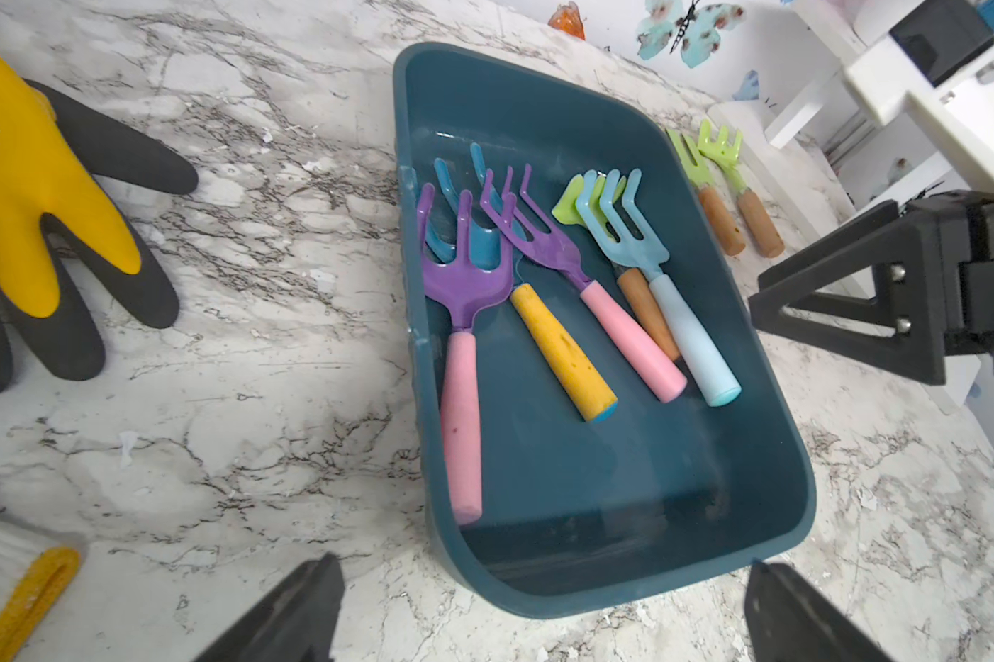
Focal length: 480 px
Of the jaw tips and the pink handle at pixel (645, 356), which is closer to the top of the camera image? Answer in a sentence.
The pink handle at pixel (645, 356) is closer to the top edge than the jaw tips.
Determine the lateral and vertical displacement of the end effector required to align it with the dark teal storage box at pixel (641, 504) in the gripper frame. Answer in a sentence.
The in-plane displacement from the gripper axis to the dark teal storage box at pixel (641, 504) amounts to 6.6 cm to the right and 16.1 cm down.
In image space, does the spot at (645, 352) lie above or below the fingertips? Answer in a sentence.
In the image, the spot at (645, 352) is above the fingertips.
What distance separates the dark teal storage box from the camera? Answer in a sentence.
The camera sees the dark teal storage box at a depth of 31.4 cm.
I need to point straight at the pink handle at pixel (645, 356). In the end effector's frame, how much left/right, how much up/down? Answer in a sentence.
The alignment correction needed for the pink handle at pixel (645, 356) in the gripper frame is 7.8 cm to the right and 10.2 cm down.
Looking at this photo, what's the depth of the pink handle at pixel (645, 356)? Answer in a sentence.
Looking through the camera, the pink handle at pixel (645, 356) is about 35.6 cm away.
